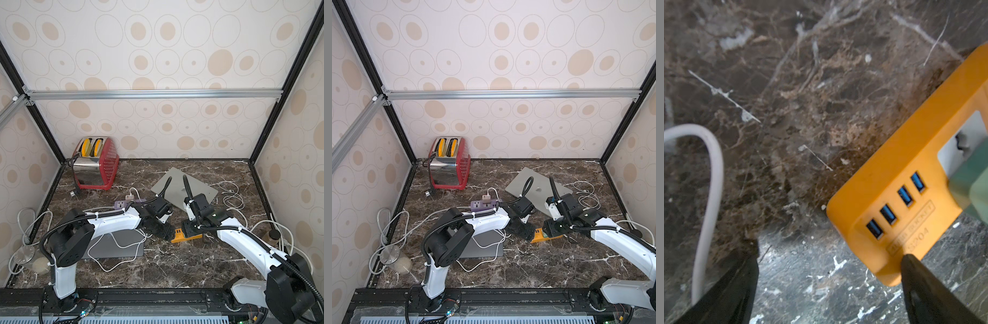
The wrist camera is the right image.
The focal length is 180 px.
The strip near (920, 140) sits 94 mm from the camera.
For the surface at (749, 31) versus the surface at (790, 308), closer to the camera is the surface at (749, 31).
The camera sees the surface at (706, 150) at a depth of 88 mm.
